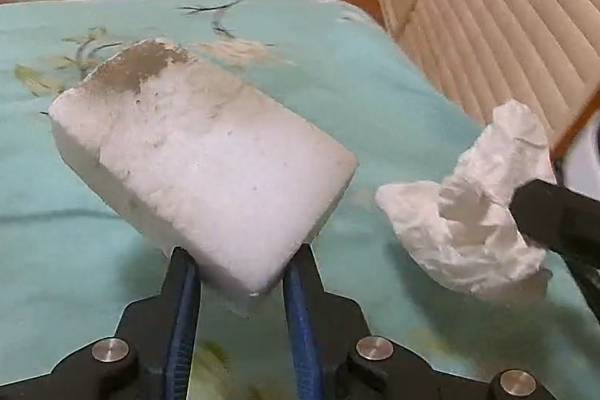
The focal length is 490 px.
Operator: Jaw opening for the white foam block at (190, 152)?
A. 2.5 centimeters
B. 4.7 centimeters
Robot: B. 4.7 centimeters
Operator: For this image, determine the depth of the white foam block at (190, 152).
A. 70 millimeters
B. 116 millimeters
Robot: B. 116 millimeters
